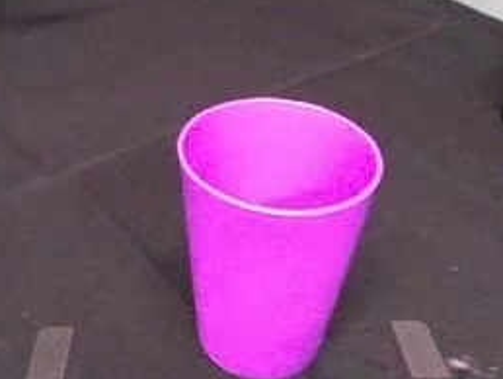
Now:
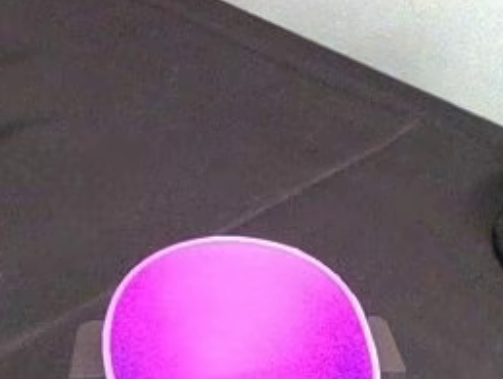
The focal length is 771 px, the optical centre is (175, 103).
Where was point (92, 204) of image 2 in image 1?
[159, 68]
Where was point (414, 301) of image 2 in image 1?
[429, 147]
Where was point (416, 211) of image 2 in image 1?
[437, 86]
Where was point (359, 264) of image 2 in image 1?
[385, 120]
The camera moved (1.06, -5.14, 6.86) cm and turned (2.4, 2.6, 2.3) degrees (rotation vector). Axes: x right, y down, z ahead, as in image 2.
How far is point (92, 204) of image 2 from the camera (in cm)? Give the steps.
Match in image 1: (159, 68)
Lens distortion: small
Without the rotation = (159, 68) rotated by (-2.4, -2.6, -2.3) degrees = (123, 102)
Disparity in y = 102 - 204 = -102 px
Pixels from centre = 102 - 103 = -1 px
Depth = (focal length · move down - pixels from centre · move ahead) / disparity = (771 · (-5.14) - (-1) · 6.86) / (-102) = (-3962.94 - (-6.86)) / (-102) = -3956.08 / (-102) = 38.8 cm
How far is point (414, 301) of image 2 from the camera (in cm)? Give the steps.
Match in image 1: (429, 147)
Lens distortion: small
Without the rotation = (429, 147) rotated by (-2.4, -2.6, -2.3) degrees = (394, 169)
Disparity in y = 169 - 301 = -132 px
Pixels from centre = 169 - 103 = 66 px
Depth = (focal length · move down - pixels from centre · move ahead) / disparity = (771 · (-5.14) - 66 · 6.86) / (-132) = (-3962.94 - 452.76) / (-132) = -4415.7 / (-132) = 33.5 cm
